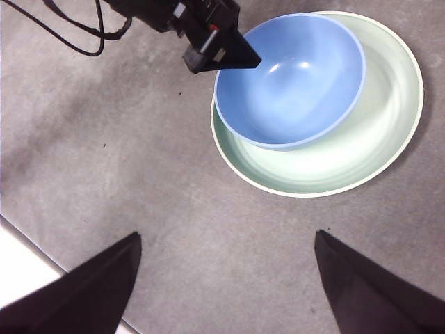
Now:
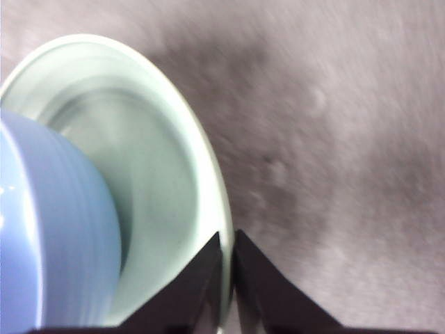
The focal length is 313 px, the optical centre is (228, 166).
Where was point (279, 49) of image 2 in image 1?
[421, 29]
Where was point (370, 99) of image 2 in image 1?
out of view
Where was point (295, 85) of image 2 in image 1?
[426, 50]
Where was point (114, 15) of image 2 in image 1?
out of view
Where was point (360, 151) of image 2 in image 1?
out of view
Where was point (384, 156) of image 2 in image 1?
out of view
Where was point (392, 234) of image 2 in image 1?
out of view
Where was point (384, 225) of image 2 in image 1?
out of view
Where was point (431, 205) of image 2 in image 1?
out of view
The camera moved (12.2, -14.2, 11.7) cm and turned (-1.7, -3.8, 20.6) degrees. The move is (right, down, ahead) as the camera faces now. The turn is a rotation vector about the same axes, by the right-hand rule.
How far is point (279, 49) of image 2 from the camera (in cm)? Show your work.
In image 1: (421, 29)
Lens distortion: small
With the camera's turn undone = (421, 29) rotated by (1.7, 3.8, -20.6) degrees = (387, -54)
Parallax in x = 387 - 279 = 108 px
Pixels from centre = 387 - 228 = 159 px
Depth = (focal length · move right - pixels from centre · move ahead) / parallax = (313 · 12.2 - 159 · 11.7) / 108 = (3818.6 - 1860.3) / 108 = 1958.3 / 108 = 18.1 cm
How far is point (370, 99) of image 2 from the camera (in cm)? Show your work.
In image 1: out of view, so can't triangulate
Depth by eye ≈ 15.3 cm
